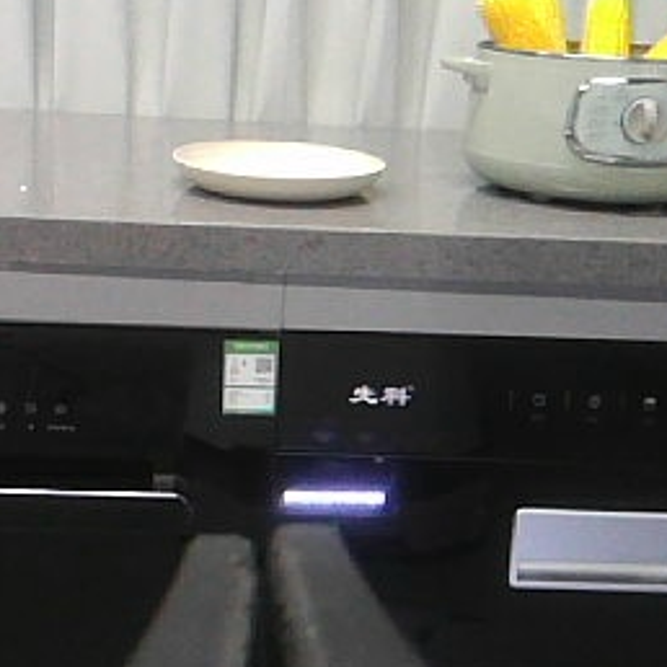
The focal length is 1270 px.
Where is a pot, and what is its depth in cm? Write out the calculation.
Pixel: (564, 122)
Endpoints: (596, 200), (604, 58)
Span in pixels = sqrt((604 - 596)^2 + (200 - 58)^2) = 142 px
Actual span ≈ 12.2 cm
Distance = focal length * actual span / span in pixels = 1270 * 12.2 / 142 = 109.1 cm
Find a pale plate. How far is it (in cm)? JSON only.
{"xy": [267, 179], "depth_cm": 107.8}
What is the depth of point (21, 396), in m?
1.05
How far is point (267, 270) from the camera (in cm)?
102.5
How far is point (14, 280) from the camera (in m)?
1.02
